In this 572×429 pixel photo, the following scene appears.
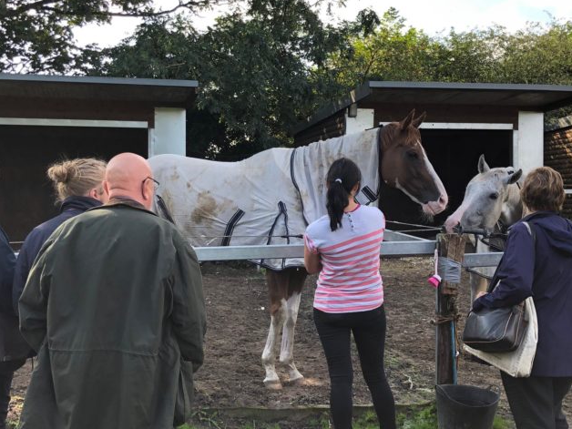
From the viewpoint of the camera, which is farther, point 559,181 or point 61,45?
point 61,45

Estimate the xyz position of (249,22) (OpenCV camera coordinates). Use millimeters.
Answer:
(-911, -4743, 12767)

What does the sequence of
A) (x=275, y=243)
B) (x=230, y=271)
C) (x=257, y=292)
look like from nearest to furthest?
1. (x=275, y=243)
2. (x=257, y=292)
3. (x=230, y=271)

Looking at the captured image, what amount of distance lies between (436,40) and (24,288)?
23.6 metres

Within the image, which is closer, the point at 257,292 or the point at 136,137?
the point at 257,292

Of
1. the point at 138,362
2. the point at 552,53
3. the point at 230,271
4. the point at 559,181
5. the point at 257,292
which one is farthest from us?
the point at 552,53

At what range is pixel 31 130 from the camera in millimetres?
12669

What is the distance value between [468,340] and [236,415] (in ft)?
5.74

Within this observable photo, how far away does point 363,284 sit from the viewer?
2649 mm

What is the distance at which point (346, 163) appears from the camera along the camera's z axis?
269 cm

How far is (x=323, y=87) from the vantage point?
13.1 metres

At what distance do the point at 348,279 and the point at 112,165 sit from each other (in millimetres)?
1318

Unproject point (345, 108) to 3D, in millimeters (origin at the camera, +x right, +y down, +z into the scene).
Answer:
(1181, -2091, 10241)

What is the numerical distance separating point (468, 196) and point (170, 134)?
6.24 m

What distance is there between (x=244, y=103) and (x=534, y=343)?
10.3m

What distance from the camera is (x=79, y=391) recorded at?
1703 millimetres

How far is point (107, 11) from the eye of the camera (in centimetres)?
1471

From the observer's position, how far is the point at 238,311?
265 inches

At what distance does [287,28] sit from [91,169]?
12.2 meters

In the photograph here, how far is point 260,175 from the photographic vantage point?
4063mm

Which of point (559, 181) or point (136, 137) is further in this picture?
point (136, 137)

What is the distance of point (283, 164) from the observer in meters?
4.02

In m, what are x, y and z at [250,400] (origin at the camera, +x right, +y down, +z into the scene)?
(-0.26, 1.37, 3.80)
